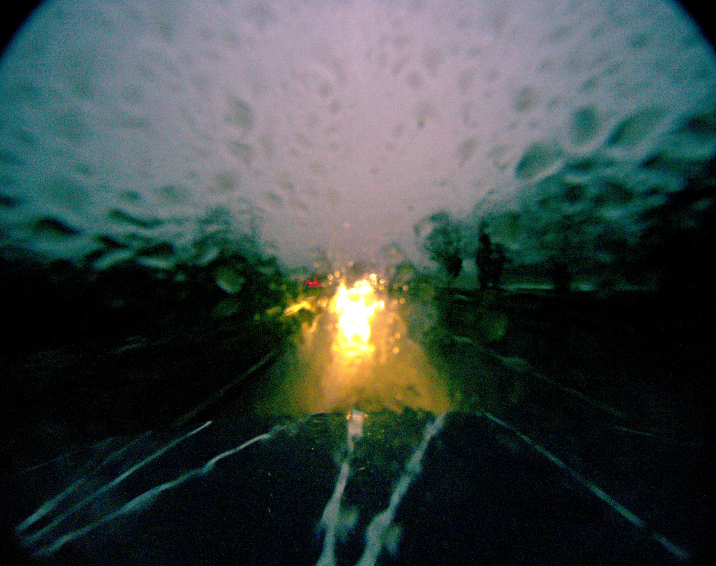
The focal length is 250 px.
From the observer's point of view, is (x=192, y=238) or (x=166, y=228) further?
(x=192, y=238)

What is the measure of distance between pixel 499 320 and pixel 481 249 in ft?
98.3

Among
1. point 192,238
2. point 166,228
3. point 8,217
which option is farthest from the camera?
point 192,238

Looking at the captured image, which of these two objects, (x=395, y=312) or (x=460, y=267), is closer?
(x=395, y=312)

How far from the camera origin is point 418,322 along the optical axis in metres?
10.2

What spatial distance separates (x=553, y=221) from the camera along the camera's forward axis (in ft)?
37.0

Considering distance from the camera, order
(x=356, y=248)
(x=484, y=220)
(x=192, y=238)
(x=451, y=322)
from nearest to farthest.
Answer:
1. (x=451, y=322)
2. (x=192, y=238)
3. (x=484, y=220)
4. (x=356, y=248)

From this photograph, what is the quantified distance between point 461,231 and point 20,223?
4559 cm

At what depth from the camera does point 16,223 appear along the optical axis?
60.2ft

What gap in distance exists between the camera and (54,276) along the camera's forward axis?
79.9 ft

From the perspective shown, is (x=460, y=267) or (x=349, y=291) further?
(x=460, y=267)

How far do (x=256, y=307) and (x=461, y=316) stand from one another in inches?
695

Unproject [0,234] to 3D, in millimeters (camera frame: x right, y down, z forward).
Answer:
(-25509, -3616, 17850)

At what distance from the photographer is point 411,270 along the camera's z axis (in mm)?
65803

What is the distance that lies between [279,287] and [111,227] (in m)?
15.2

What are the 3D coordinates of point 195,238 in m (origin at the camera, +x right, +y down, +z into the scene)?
(-19.78, -5.71, 30.29)

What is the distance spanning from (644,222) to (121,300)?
3659cm

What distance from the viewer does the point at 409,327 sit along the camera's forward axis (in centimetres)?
911

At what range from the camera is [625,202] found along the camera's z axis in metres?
10.8

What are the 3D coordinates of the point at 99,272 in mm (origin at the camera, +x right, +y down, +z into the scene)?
(-27376, -1459, 26503)

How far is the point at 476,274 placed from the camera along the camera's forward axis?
35.1 metres

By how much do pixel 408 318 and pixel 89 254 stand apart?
110 ft

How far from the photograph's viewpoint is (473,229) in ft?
130
